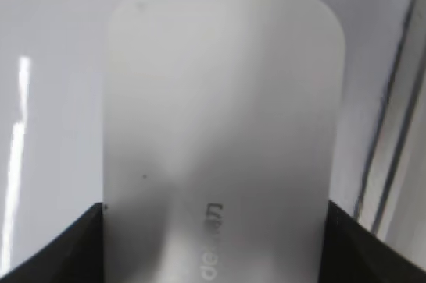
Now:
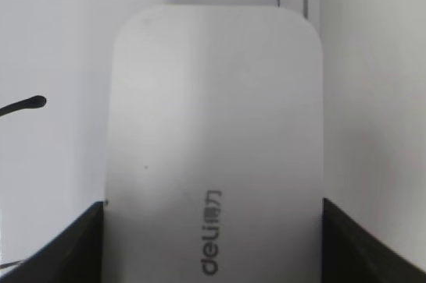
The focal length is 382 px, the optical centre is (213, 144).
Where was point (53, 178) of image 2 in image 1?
out of view
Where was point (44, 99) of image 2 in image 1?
out of view
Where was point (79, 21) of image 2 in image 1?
out of view
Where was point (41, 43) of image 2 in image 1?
out of view
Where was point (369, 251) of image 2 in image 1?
on the gripper
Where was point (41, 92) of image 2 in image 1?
out of view
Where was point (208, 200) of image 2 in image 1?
moved
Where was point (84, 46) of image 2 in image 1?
out of view
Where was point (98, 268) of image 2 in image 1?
on the gripper
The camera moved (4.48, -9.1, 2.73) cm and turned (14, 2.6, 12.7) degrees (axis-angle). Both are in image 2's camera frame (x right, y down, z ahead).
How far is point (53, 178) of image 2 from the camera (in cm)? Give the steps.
Match in image 1: out of view, so can't triangulate
Depth by eye ≈ 18.1 cm
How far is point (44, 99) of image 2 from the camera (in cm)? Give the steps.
Match in image 1: out of view, so can't triangulate
Depth by eye ≈ 18.3 cm
